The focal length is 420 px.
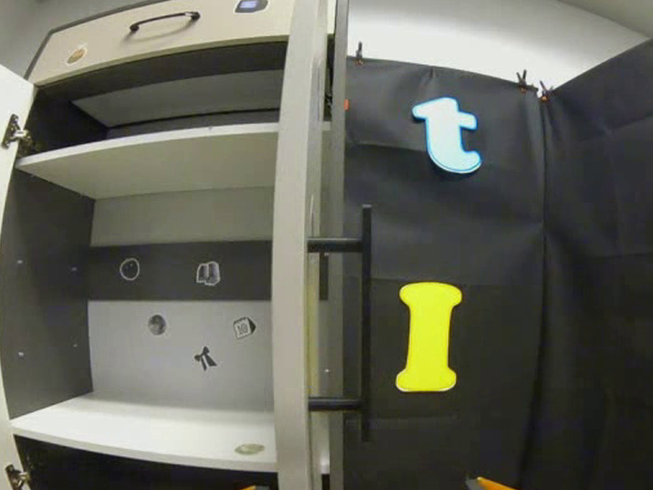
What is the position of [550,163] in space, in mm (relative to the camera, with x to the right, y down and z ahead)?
(677, -312, 1121)

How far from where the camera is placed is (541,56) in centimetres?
140.5

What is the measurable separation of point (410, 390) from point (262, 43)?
0.975m

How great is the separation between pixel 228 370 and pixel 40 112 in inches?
24.50

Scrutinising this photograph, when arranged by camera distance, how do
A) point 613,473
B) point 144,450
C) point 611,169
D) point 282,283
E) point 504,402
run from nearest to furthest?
point 282,283 < point 144,450 < point 613,473 < point 611,169 < point 504,402

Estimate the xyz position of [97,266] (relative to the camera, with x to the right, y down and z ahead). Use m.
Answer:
(-0.447, 0.030, 0.717)

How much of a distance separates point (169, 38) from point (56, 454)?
804mm

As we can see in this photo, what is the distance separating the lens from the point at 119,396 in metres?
0.654

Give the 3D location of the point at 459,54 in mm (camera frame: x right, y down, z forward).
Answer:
(471, -833, 1351)

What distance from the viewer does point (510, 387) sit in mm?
1022

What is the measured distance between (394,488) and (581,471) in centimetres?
53.7

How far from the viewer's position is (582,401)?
2.756 ft

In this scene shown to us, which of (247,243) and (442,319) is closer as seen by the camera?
(247,243)

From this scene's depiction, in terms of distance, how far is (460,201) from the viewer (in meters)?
1.110

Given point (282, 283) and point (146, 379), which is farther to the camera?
point (146, 379)

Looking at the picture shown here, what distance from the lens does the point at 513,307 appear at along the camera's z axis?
1.059m

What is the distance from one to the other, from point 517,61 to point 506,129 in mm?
500

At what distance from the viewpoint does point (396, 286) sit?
106.9 centimetres

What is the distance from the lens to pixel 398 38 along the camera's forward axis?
1.363m

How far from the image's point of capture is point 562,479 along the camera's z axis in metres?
0.818

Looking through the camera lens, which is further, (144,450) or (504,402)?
(504,402)

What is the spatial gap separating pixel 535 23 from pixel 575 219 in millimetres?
1252

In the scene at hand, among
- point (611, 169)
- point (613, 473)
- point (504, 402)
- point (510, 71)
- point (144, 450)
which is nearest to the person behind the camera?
point (144, 450)
